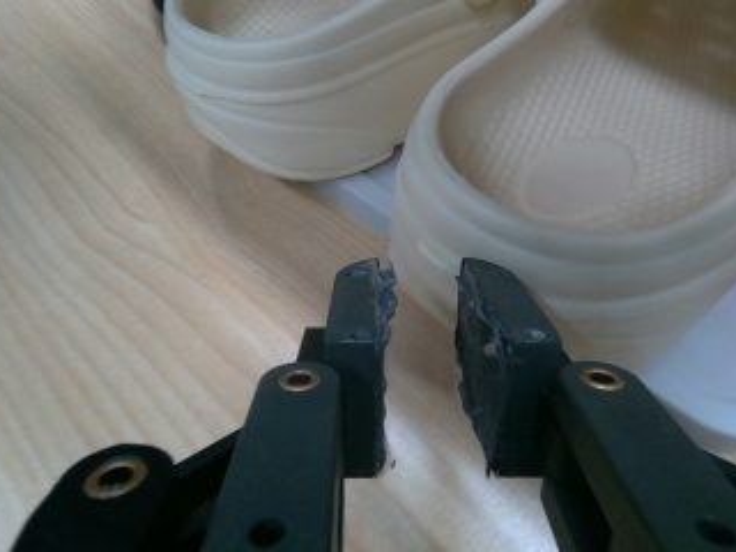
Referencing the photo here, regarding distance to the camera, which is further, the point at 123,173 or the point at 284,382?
the point at 123,173

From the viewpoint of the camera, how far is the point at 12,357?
16.2cm

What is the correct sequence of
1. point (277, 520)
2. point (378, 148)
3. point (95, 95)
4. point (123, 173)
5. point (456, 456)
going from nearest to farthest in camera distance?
point (277, 520)
point (456, 456)
point (378, 148)
point (123, 173)
point (95, 95)

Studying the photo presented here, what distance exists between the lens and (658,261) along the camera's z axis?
94 mm

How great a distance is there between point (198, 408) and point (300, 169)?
0.270 ft

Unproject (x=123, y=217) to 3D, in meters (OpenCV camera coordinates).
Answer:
(-0.094, -0.022, 0.193)

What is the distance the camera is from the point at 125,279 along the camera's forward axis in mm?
176

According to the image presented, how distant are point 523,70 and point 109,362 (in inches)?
5.97

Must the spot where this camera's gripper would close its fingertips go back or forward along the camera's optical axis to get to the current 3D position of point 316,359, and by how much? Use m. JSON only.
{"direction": "back", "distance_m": 0.033}

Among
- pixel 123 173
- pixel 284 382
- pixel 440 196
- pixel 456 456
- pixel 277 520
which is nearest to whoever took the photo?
pixel 277 520

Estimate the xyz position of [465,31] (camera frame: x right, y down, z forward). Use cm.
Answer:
(3.1, -7.8, 15.8)

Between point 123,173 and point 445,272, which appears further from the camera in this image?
point 123,173

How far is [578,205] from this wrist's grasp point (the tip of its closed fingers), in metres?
0.052

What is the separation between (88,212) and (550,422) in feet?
0.620

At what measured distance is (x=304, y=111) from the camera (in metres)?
0.152

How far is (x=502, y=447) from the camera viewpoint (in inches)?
3.03

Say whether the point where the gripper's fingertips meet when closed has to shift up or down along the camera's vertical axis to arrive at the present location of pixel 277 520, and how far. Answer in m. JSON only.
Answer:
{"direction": "down", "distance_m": 0.018}

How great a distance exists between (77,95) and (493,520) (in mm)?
251

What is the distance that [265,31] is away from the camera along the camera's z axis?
17.4 centimetres

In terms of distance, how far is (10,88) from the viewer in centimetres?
24.5

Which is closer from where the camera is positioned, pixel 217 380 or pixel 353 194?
pixel 217 380

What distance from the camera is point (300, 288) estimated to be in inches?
6.67

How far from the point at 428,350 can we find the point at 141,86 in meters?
0.190

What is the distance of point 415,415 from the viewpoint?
14.3 cm

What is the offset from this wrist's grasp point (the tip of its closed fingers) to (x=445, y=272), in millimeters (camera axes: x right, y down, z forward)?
(5, -7, -3)

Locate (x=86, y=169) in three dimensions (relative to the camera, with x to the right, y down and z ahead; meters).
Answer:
(-0.117, -0.044, 0.210)

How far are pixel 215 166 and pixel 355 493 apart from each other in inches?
5.46
